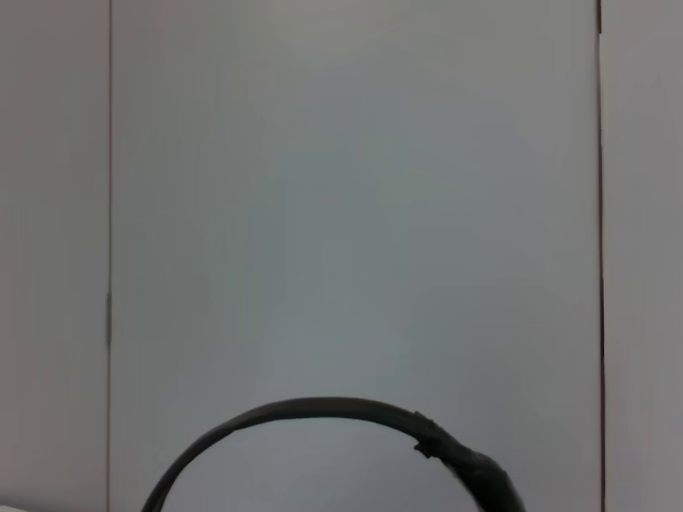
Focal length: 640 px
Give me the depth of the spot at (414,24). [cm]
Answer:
In camera coordinates, the spot at (414,24) has a depth of 45.1 cm.
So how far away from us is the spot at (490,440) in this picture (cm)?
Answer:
The spot at (490,440) has a depth from the camera of 42.7 cm.
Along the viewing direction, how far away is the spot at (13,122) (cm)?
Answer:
The estimated depth of the spot at (13,122) from the camera is 60.6 cm.
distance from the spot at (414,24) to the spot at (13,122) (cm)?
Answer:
Taking depth into account, the spot at (414,24) and the spot at (13,122) are 39.1 cm apart.
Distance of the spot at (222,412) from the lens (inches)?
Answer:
Along the camera's viewing axis, the spot at (222,412) is 20.2 in out.
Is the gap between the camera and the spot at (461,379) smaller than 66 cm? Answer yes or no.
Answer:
yes
